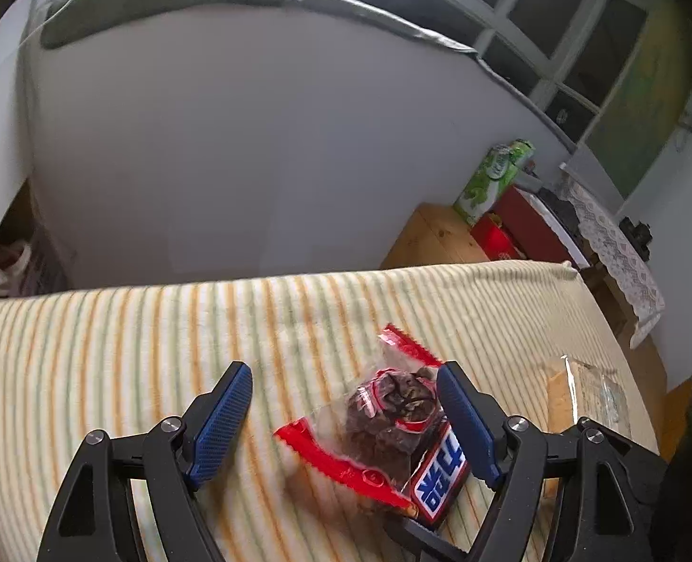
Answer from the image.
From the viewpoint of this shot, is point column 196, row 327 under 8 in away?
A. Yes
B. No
A. Yes

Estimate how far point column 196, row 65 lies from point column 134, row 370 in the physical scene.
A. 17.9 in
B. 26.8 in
A. 17.9 in

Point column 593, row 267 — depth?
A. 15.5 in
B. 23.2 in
B. 23.2 in

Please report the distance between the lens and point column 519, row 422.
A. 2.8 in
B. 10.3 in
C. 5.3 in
A. 2.8 in

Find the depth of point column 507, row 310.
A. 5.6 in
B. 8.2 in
B. 8.2 in

